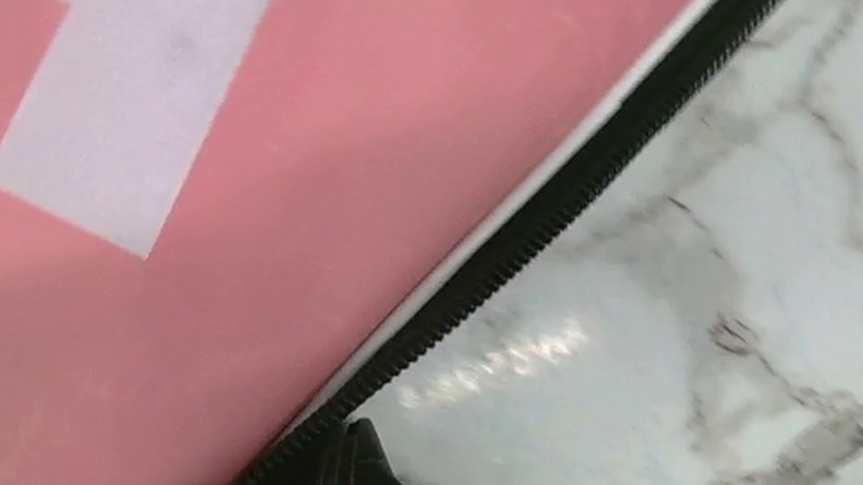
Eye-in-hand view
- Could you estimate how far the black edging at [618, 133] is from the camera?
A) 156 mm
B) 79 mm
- A
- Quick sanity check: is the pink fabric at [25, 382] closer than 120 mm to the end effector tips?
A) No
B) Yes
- B
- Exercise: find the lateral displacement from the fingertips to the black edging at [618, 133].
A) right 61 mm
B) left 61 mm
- A
